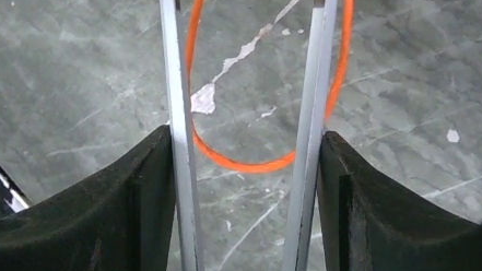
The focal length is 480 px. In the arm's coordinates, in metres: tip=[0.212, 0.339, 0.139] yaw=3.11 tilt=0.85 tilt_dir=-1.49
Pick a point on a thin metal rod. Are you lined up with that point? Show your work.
Thin metal rod: pixel (184, 140)
Spot straight below the gripper: (290, 105)
Error right in the image ~ -0.016 m
Error up in the image ~ 0.002 m
Image right, in the arm's axes = (cos(yaw), sin(yaw)) = (cos(3.11), sin(3.11)) = (-1.000, 0.032)
Image up, in the arm's axes = (-sin(yaw), cos(yaw)) = (-0.032, -1.000)
Move = error right * image right + error up * image up = -0.016 * (-1.000, 0.032) + 0.002 * (-0.032, -1.000) = (0.016, -0.003) m
New position = tip + move = (0.212, 0.339) + (0.016, -0.003) = (0.228, 0.336) m
Length of the move = sqrt(0.016**2 + (-0.003)**2) = 0.016 m
Lined up (within 0.02 m)? 0.016 < 0.02, so yes
